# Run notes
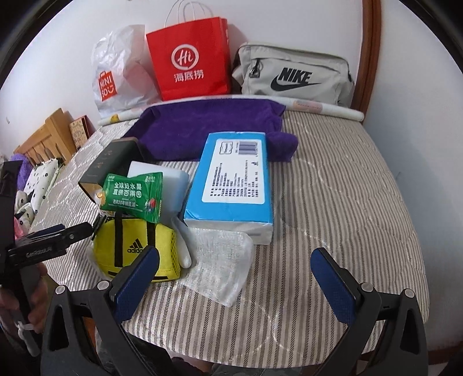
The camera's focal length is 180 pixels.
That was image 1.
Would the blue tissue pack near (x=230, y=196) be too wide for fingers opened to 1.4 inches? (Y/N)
Y
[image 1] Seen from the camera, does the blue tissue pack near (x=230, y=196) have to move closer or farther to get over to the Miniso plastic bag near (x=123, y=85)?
farther
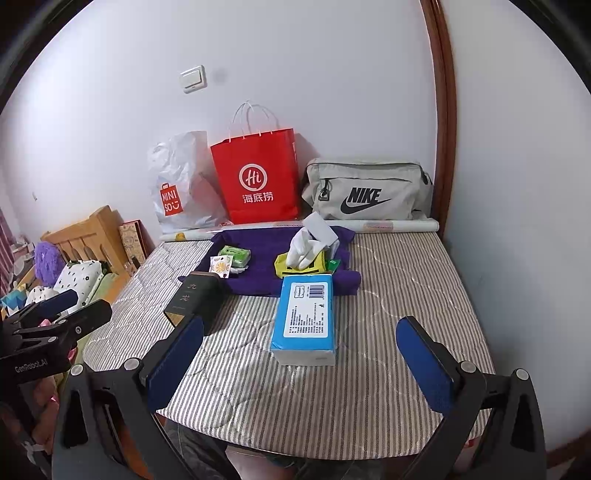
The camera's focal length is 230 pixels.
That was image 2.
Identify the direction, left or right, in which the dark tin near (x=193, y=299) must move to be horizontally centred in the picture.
right
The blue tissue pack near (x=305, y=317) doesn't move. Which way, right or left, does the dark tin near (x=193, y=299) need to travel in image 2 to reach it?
right
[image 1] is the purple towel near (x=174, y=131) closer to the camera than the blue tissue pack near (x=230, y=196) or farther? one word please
farther
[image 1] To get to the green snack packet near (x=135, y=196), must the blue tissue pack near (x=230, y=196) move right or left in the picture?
left
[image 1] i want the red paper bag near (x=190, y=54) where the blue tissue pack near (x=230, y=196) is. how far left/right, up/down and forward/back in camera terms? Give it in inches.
right by 5 inches, down by 16 inches, back by 8 inches
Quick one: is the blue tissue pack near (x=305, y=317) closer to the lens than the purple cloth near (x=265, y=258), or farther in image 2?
closer
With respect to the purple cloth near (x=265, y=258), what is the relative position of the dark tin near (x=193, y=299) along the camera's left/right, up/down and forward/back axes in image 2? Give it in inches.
left by 5 inches, down by 3 inches, back by 7 inches
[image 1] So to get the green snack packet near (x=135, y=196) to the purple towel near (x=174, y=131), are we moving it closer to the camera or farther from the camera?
farther
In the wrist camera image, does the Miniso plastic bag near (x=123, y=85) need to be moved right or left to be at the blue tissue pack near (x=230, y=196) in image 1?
right
